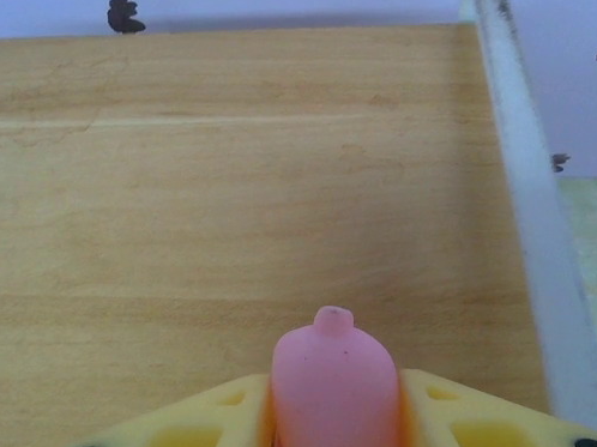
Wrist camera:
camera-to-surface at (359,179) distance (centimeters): 15.1
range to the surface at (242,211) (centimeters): 15.0
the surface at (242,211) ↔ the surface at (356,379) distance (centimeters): 7.7
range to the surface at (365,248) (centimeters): 13.8
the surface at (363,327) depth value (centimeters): 12.6
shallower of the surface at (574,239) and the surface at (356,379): surface at (356,379)
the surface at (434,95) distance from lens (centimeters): 16.6
